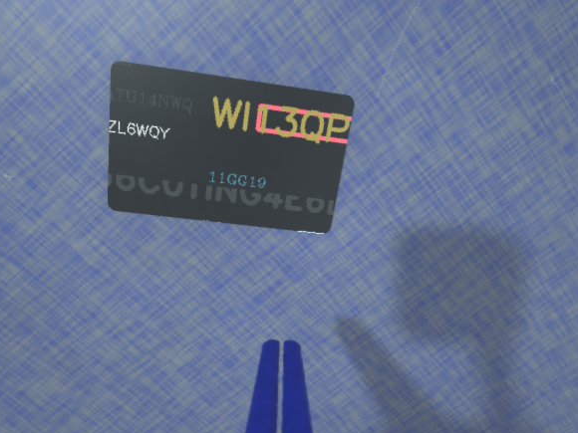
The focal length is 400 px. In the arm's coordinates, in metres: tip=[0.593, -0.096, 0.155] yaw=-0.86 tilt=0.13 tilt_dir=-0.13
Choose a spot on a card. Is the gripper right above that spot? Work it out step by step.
Card: pixel (224, 148)
Going straight down, the gripper lands at: (268, 249)
Offset right in the image ≈ -0.017 m
Offset up in the image ≈ 0.041 m
Image right, in the arm's axes = (cos(yaw), sin(yaw)) = (cos(-0.86), sin(-0.86)) = (0.652, -0.758)
Image up, in the arm's axes = (-sin(yaw), cos(yaw)) = (0.758, 0.652)
Move = offset right × image right + offset up × image up = -0.017 × (0.652, -0.758) + 0.041 × (0.758, 0.652) = (0.020, 0.040) m
Goal = tip + move = (0.593, -0.096) + (0.020, 0.040) = (0.613, -0.056) m
Distance to move = √(0.020² + 0.040²) = 0.045 m
Lined up (within 0.02 m)? 0.045 ≥ 0.02, so no
